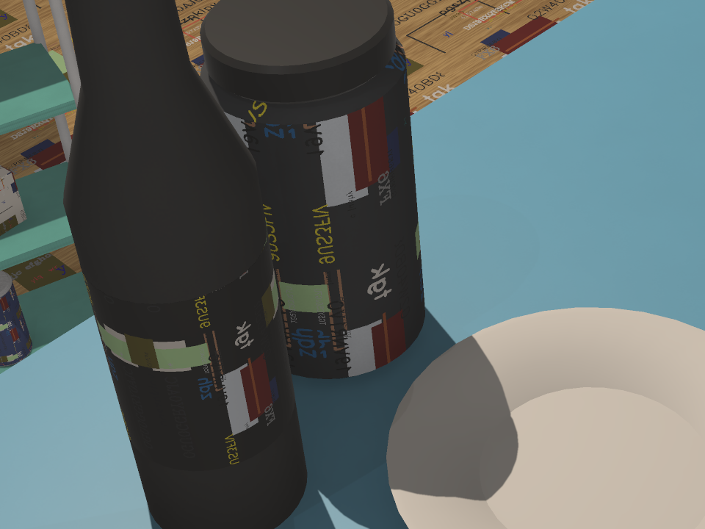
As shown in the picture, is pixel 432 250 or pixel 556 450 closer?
pixel 556 450

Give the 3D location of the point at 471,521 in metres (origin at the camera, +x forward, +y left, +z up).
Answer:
(0.482, -0.041, -0.088)

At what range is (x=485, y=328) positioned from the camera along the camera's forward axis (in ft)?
1.870

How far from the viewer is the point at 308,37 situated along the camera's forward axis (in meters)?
0.474

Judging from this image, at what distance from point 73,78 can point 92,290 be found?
1.271m

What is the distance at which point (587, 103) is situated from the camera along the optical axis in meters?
0.686

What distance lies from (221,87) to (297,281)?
0.079 meters

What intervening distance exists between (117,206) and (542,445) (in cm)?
19.3

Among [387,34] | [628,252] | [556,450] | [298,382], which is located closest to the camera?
[387,34]

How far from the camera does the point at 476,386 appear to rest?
53.0 centimetres

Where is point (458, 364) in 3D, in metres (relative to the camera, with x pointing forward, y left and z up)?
(0.535, -0.040, -0.038)

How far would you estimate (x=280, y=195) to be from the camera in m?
0.491

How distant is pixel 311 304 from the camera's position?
523mm

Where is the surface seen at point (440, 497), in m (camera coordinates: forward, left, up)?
(0.489, -0.031, -0.081)

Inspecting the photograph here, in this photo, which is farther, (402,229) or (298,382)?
(298,382)

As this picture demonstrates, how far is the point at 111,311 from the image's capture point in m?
0.433

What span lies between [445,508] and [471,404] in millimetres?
52

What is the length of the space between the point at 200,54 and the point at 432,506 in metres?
2.080

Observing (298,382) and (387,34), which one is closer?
(387,34)

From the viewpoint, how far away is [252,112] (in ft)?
1.557

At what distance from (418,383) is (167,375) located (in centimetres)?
12.0

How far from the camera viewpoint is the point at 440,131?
0.680 m

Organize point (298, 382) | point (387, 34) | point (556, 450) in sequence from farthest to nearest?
point (298, 382), point (556, 450), point (387, 34)
